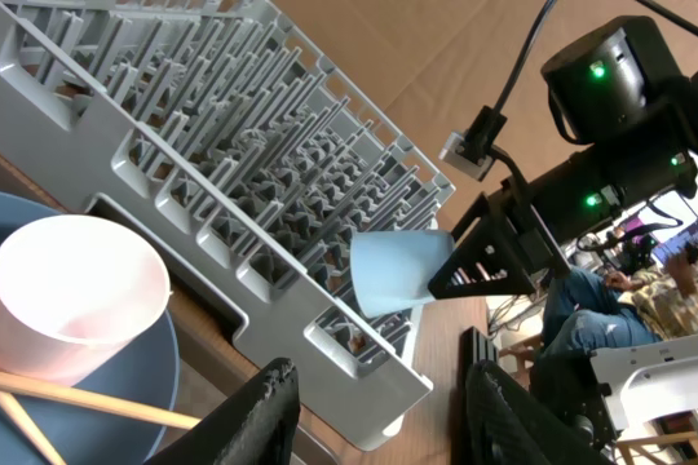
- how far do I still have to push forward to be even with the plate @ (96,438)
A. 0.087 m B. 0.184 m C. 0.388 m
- A.
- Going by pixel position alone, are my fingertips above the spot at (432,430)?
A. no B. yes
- B.
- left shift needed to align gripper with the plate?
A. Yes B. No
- A.
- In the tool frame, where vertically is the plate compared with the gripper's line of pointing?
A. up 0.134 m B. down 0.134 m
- B.
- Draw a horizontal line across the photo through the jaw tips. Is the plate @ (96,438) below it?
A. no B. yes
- B.
